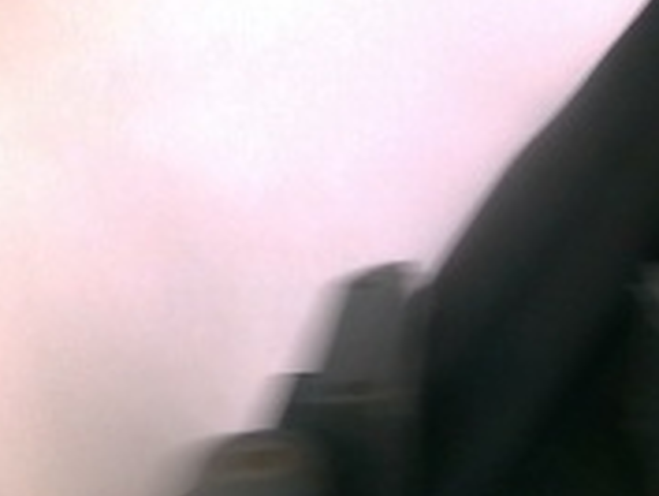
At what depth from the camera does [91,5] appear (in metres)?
0.208

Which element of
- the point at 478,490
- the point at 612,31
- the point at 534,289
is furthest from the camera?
the point at 612,31

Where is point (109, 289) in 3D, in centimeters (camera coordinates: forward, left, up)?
(15.3, 3.8, -0.8)

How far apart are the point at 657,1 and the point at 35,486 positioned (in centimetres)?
14.6

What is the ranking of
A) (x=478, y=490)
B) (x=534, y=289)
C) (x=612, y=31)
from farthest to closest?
(x=612, y=31) → (x=534, y=289) → (x=478, y=490)

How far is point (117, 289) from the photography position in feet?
0.501

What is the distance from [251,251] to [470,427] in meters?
0.064

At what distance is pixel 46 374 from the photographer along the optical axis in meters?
0.144

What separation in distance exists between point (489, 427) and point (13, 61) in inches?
5.91

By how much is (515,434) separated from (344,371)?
0.031 metres

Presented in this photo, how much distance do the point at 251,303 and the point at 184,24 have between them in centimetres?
8.3

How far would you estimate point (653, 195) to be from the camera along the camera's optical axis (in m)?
0.128

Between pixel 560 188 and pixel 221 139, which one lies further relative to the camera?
pixel 221 139

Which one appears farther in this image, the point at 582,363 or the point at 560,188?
the point at 560,188

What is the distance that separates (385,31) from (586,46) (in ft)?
0.147

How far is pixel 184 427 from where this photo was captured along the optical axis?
0.132 m

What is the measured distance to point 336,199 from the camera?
0.509ft

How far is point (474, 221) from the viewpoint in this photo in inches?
5.27

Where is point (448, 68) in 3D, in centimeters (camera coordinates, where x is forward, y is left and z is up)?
(17.1, -2.6, 3.8)

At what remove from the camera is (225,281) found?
148 millimetres

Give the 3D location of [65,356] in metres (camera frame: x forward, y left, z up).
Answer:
(0.146, 0.044, -0.019)

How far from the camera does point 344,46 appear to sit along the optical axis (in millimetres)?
182
